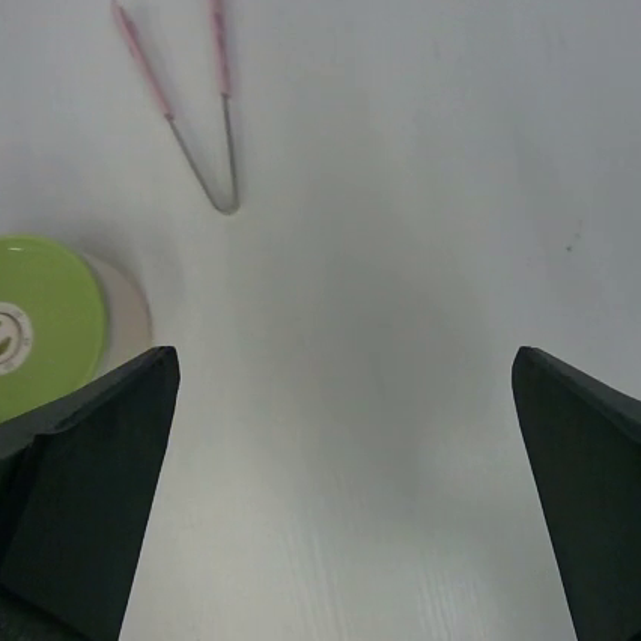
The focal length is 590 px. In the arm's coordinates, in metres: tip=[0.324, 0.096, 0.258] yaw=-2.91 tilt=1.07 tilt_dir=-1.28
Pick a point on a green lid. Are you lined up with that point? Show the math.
Green lid: pixel (11, 339)
Going straight down, the gripper lands at: (390, 386)
Offset right in the picture ≈ -0.216 m
Offset up in the picture ≈ 0.026 m
Picture right, in the arm's axes = (cos(yaw), sin(yaw)) = (cos(-2.91), sin(-2.91)) = (-0.973, -0.230)
Picture up, in the arm's axes = (-sin(yaw), cos(yaw)) = (0.230, -0.973)
Move = offset right × picture right + offset up × picture up = -0.216 × (-0.973, -0.230) + 0.026 × (0.230, -0.973) = (0.216, 0.024) m
Goal = tip + move = (0.324, 0.096) + (0.216, 0.024) = (0.540, 0.120) m
Distance to move = √(0.216² + 0.024²) = 0.217 m
Lined up (within 0.02 m)? 0.217 ≥ 0.02, so no
